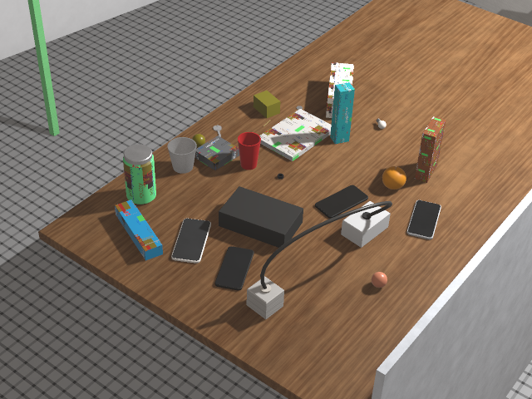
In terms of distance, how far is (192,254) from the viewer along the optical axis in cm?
230.3

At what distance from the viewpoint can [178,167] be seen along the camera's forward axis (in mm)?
2546

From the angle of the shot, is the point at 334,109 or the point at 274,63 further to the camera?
the point at 274,63

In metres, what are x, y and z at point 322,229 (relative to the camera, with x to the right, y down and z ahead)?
(0.153, 0.079, 2.402)

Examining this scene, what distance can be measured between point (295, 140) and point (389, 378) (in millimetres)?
1059

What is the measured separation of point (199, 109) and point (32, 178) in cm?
90.3

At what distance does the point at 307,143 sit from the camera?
8.728 feet

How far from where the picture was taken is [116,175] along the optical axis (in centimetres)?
400.8

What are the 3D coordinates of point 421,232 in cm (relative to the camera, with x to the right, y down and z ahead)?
(41.7, 8.8, 239.1)

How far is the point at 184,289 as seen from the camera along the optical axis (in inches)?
87.46

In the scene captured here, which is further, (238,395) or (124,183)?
(238,395)

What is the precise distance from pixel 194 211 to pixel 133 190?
0.173 metres

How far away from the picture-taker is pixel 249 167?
8.451ft

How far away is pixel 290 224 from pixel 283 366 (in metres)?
0.428

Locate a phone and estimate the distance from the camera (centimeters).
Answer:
(234, 268), 227.1 centimeters

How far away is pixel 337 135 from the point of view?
2667 mm

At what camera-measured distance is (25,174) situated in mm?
4000

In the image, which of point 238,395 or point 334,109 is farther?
point 238,395
